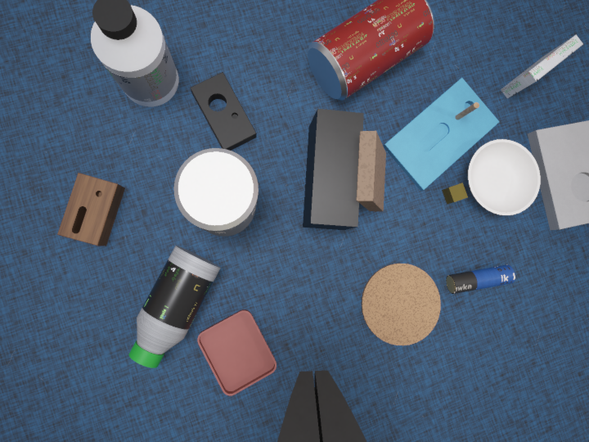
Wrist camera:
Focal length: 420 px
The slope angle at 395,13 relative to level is 6°.
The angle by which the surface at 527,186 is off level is 53°.
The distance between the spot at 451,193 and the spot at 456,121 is 85 mm.
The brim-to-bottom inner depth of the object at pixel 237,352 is 8 mm.
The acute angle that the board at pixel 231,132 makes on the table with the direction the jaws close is 63°.
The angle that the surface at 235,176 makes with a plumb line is 90°.
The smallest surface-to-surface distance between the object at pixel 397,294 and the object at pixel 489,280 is 12 mm.
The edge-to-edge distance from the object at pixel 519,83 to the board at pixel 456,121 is 32 mm.
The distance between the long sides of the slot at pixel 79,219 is 8 mm.
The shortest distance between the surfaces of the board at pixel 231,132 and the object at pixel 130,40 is 16 mm.
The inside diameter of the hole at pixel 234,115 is 7 mm.
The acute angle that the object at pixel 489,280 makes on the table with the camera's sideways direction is 9°.
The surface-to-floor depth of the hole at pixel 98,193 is 8 mm.
